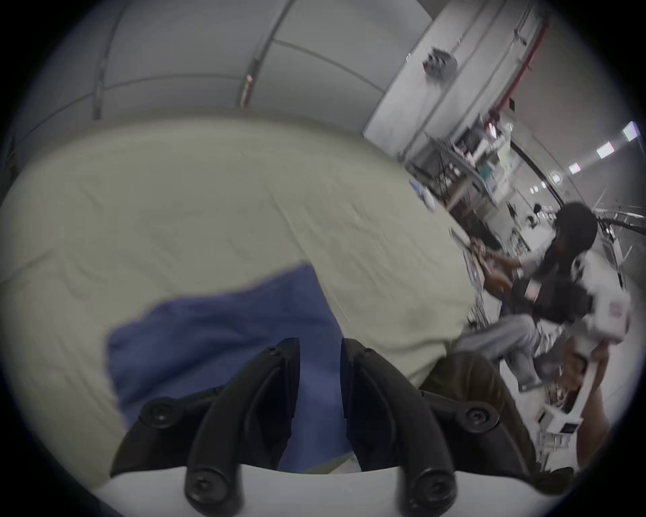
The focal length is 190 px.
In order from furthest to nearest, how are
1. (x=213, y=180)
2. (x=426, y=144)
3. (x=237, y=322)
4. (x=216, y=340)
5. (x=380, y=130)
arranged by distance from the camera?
(x=380, y=130)
(x=426, y=144)
(x=213, y=180)
(x=237, y=322)
(x=216, y=340)

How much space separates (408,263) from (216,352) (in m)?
0.377

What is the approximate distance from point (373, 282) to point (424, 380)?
8.07 inches

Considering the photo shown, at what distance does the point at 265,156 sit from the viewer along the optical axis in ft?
1.324

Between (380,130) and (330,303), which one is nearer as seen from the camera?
(330,303)

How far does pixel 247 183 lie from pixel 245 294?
22.1 centimetres

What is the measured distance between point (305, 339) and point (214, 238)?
17.4cm

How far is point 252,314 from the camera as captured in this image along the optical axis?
0.193m

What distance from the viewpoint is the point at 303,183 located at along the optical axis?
0.393 metres

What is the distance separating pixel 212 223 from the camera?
9.38 inches

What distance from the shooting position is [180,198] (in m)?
0.235

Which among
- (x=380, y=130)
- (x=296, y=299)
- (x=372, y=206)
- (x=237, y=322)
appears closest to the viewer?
(x=237, y=322)

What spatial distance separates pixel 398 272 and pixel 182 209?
0.387m

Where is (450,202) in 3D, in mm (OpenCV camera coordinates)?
(1132, -509, 1408)

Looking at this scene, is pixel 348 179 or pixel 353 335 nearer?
pixel 353 335

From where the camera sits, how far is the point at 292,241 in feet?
0.926

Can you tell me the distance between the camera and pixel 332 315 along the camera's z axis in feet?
0.774

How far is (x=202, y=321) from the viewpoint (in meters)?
0.161

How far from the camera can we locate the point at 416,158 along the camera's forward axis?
1583 mm

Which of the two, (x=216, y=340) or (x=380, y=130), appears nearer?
(x=216, y=340)

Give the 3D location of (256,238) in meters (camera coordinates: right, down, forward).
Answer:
(-0.093, -0.029, 0.257)

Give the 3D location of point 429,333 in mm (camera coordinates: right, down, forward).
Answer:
(194, 134, 296)

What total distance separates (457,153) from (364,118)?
0.944 metres
